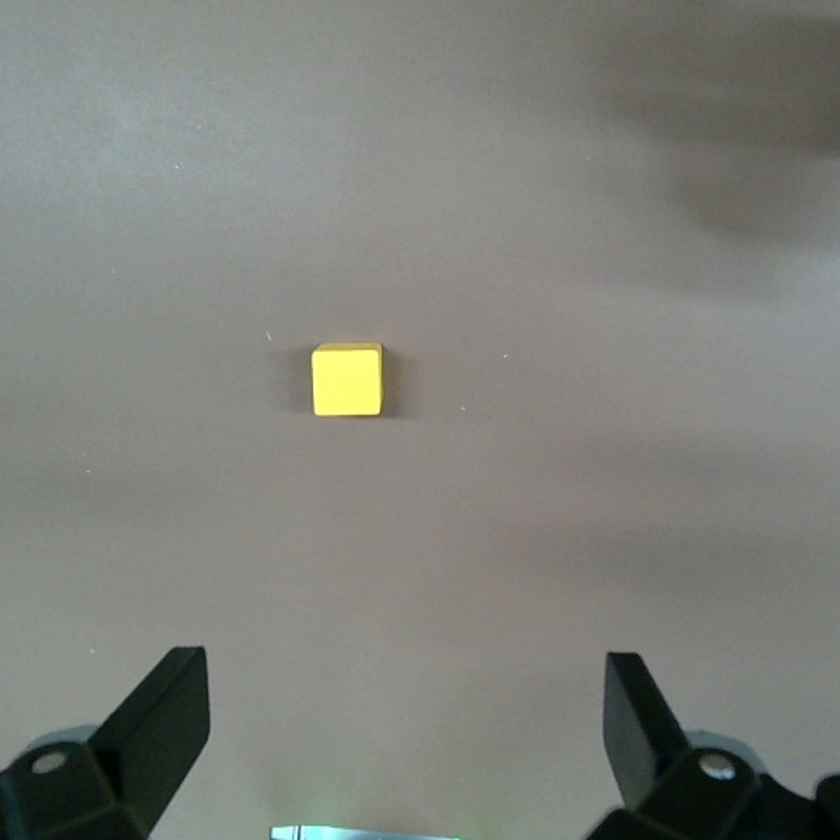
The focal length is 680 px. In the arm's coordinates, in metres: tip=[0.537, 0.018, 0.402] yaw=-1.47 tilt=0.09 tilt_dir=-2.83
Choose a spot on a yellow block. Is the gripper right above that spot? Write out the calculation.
Yellow block: at (345, 368)
Going straight down, the gripper lands at: (430, 397)
Gap right in the image ≈ -0.062 m
Gap up in the image ≈ 0.031 m
Image right, in the arm's axes = (cos(yaw), sin(yaw)) = (cos(-1.47), sin(-1.47)) = (0.101, -0.995)
Image up, in the arm's axes = (-sin(yaw), cos(yaw)) = (0.995, 0.101)
Move = gap right × image right + gap up × image up = -0.062 × (0.101, -0.995) + 0.031 × (0.995, 0.101) = (0.025, 0.065) m
New position = tip + move = (0.537, 0.018) + (0.025, 0.065) = (0.562, 0.083) m
Length of the move = √(0.025² + 0.065²) = 0.070 m
Lined up (within 0.02 m)? 0.070 ≥ 0.02, so no
